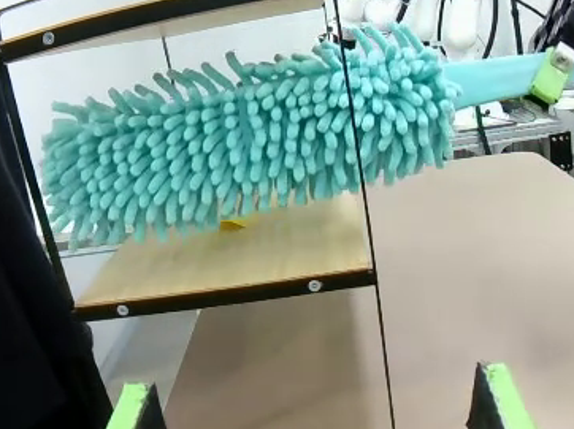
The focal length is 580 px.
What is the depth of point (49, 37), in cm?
30.8
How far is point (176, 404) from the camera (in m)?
0.508
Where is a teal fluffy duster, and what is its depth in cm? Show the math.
Pixel: (187, 152)
Opposite edges: (43, 185), (449, 82)
Apparent size = √((449 − 43)² + (185 − 82)²) = 419 px
Physical size ≈ 27.4 cm
Distance = focal length × physical size ÷ apparent size = 580 × 27.4 ÷ 419 = 37.9 cm
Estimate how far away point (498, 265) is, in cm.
65.7
